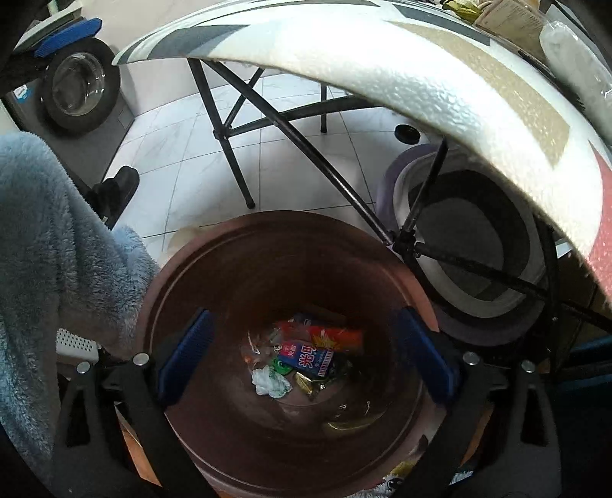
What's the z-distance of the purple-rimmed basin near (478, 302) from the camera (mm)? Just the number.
282
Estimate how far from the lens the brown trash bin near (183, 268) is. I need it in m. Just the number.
0.192
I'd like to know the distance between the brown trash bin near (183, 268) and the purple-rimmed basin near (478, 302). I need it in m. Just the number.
0.391
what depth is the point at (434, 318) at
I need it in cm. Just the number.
15.6
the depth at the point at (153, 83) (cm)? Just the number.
86.5
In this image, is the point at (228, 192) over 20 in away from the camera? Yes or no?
Yes.
